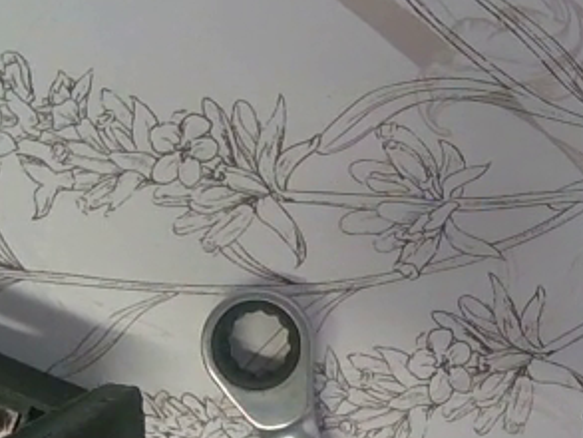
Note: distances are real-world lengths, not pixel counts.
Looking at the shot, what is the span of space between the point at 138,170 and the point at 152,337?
0.050 meters

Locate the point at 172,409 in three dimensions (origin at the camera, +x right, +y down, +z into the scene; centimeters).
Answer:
(-3.6, 5.8, 23.7)

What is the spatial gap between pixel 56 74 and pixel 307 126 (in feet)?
0.253

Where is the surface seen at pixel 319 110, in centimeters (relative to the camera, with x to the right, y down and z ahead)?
(0.9, -3.2, 24.1)

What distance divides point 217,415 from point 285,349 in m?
0.029

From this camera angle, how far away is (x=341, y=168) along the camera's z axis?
0.782 feet

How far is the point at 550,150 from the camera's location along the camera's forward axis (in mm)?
233

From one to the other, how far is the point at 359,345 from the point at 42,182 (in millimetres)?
107

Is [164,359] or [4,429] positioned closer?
[4,429]

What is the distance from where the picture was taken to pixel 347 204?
237mm

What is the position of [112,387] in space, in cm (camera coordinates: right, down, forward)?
(-3.2, 3.0, 14.0)

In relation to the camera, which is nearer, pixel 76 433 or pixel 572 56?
pixel 76 433

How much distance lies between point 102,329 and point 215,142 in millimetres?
66

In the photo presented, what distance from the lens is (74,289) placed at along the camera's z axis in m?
0.243

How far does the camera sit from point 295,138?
24.1cm

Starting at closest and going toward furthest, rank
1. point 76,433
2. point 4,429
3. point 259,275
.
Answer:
point 76,433
point 4,429
point 259,275

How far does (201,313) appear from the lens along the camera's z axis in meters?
0.239

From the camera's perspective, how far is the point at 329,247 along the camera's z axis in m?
0.237

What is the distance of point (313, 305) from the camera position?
23.6cm

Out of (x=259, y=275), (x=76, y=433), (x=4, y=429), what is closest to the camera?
(x=76, y=433)

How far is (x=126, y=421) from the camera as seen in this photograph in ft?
0.458

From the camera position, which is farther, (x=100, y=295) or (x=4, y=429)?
(x=100, y=295)

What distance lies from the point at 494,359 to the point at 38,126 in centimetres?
15.4
